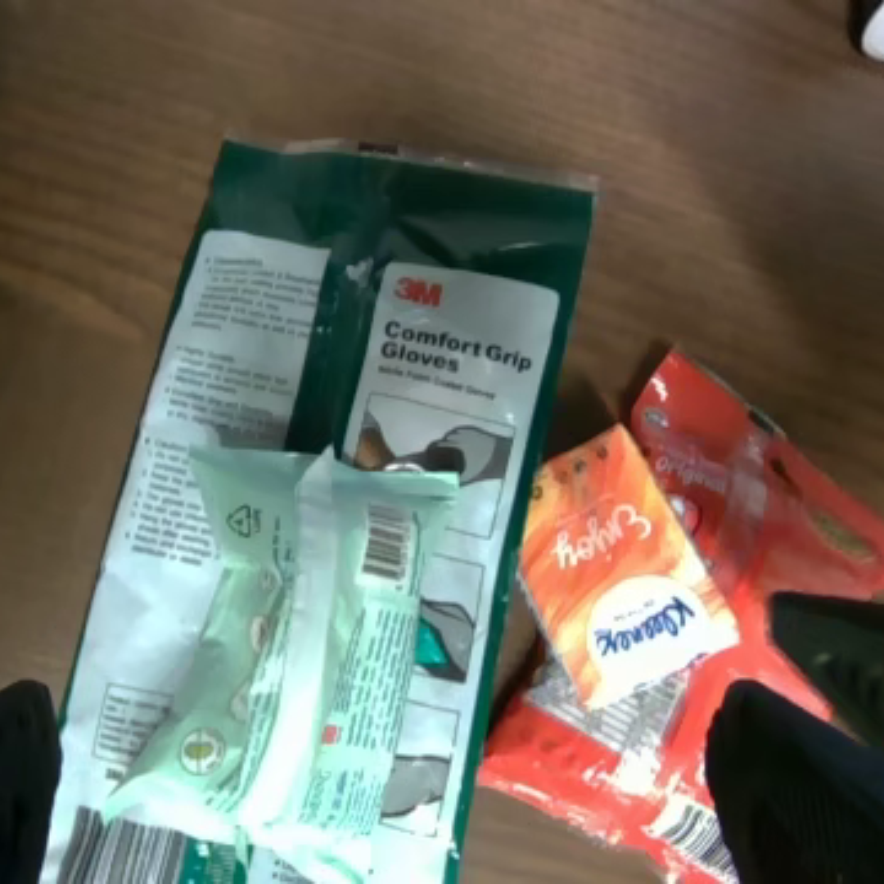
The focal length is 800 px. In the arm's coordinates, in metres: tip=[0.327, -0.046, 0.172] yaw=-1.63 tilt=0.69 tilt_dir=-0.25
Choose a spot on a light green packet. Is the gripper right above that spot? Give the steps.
Light green packet: pixel (263, 762)
Spot straight below the gripper: (298, 666)
Offset right in the picture ~ -0.009 m
Offset up in the picture ~ -0.026 m
Picture right, in the arm's axes = (cos(yaw), sin(yaw)) = (cos(-1.63), sin(-1.63)) = (-0.059, -0.998)
Picture up, in the arm's axes = (-sin(yaw), cos(yaw)) = (0.998, -0.059)
Move = offset right * picture right + offset up * picture up = -0.009 * (-0.059, -0.998) + (-0.026) * (0.998, -0.059) = (-0.025, 0.011) m
Target = tip + move = (0.327, -0.046) + (-0.025, 0.011) = (0.302, -0.035) m
Length of the move = sqrt((-0.025)**2 + 0.011**2) = 0.027 m
Lined up (within 0.02 m)? 0.027 >= 0.02, so no
